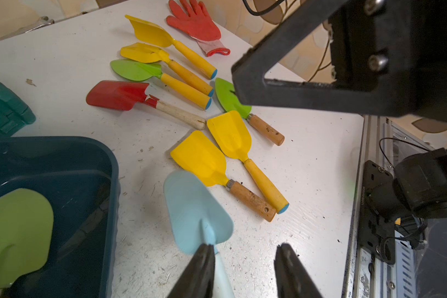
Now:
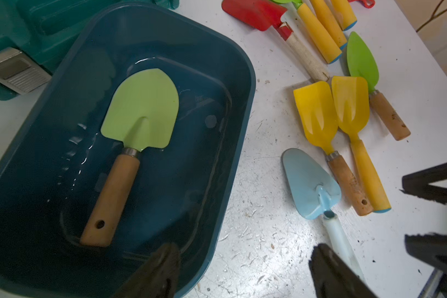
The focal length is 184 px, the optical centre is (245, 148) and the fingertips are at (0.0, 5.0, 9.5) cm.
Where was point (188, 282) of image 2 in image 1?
out of view
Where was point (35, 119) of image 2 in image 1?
out of view
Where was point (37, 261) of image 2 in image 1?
out of view
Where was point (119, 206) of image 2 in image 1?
out of view
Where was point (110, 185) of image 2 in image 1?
out of view
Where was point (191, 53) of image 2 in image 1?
[52, 159]
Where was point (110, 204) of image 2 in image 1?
out of view
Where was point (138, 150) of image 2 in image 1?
[6, 286]
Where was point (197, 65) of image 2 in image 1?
[66, 166]
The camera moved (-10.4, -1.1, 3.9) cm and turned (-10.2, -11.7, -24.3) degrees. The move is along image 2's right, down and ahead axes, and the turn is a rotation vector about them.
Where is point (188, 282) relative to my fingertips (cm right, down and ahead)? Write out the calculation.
Same point in image 1: out of view, so can't triangulate
Estimated depth ≈ 14.2 cm
Right of the camera ≈ -4.4 cm
Down from the camera ≈ 9.7 cm
From the fingertips = (right, down, depth) - fingertips = (-4.4, 9.7, 14.2) - (0.0, 5.0, 9.5) = (-4.4, 4.7, 4.7) cm
Between the fingers? no
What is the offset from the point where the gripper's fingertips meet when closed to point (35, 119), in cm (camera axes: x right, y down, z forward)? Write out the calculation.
Same point in image 1: out of view, so can't triangulate
Estimated depth ≈ 14.2 cm
Right of the camera = (x - centre x) · depth / focal length = (35 - 245) · 14.2 / 184 = -16.2 cm
Down from the camera = (y - centre y) · depth / focal length = (119 - 148) · 14.2 / 184 = -2.2 cm
From the fingertips = (right, down, depth) - fingertips = (-16.2, -2.2, 14.2) - (0.0, 5.0, 9.5) = (-16.2, -7.2, 4.7) cm
Between the fingers? no
